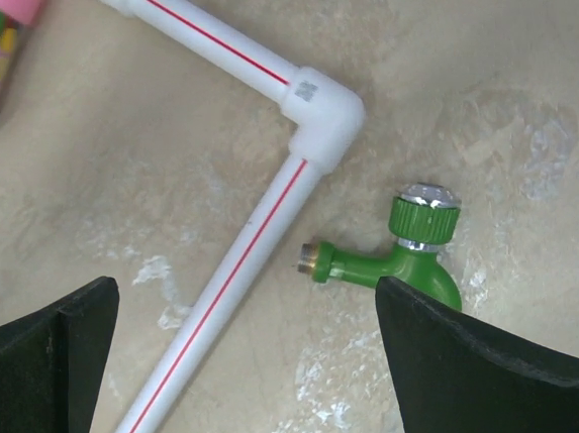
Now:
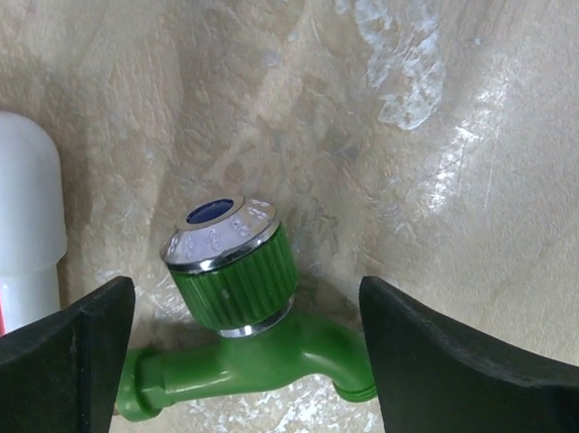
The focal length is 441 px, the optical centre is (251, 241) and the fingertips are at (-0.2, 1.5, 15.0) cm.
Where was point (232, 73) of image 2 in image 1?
[462, 133]
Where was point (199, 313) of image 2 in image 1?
[404, 224]
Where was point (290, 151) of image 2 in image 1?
[468, 182]
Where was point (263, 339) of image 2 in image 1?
[420, 258]
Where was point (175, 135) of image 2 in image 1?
[416, 146]
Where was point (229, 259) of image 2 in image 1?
[442, 206]
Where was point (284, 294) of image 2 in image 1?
[447, 237]
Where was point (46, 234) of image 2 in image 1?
[337, 159]
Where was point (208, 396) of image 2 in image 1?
[364, 285]
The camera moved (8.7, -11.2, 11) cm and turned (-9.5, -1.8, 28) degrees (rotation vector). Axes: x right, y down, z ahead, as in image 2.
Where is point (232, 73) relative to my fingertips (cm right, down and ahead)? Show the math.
Match in image 1: (462, 133)
Lens distortion: small
Without the rotation = (462, 133) rotated by (9.5, 1.8, -28) degrees = (394, -49)
Disparity in x = 394 - 232 = 162 px
Pixels from centre = 394 - 251 = 143 px
Depth = (focal length * move right - pixels from centre * move ahead) / disparity = (441 * 8.7 - 143 * 11) / 162 = (3836.7 - 1573) / 162 = 2263.7 / 162 = 14.0 cm
Right of the camera = (x - centre x) * depth / focal length = (232 - 251) * 14.0 / 441 = -0.6 cm
Down from the camera = (y - centre y) * depth / focal length = (73 - 241) * 14.0 / 441 = -5.3 cm
From the fingertips = (right, down, depth) - fingertips = (-0.6, -5.3, 14.0) - (-0.2, 1.5, 15.0) = (-0.4, -6.8, -1.0) cm
Is that point where the fingertips would close? no
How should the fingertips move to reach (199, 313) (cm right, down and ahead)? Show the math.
Match in image 1: (404, 224)
Lens distortion: small
Without the rotation = (404, 224) rotated by (9.5, 1.8, -28) degrees = (379, 75)
Disparity in y = 75 - 313 = -238 px
Pixels from centre = 75 - 241 = -166 px
Depth = (focal length * move down - pixels from centre * move ahead) / disparity = (441 * (-11.2) - (-166) * 11) / (-238) = (-4939.2 - (-1826)) / (-238) = -3113.2 / (-238) = 13.1 cm
Right of the camera = (x - centre x) * depth / focal length = (199 - 251) * 13.1 / 441 = -1.5 cm
Down from the camera = (y - centre y) * depth / focal length = (313 - 241) * 13.1 / 441 = 2.1 cm
From the fingertips = (right, down, depth) - fingertips = (-1.5, 2.1, 13.1) - (-0.2, 1.5, 15.0) = (-1.3, 0.6, -1.9) cm
Is that point where the fingertips would close? maybe
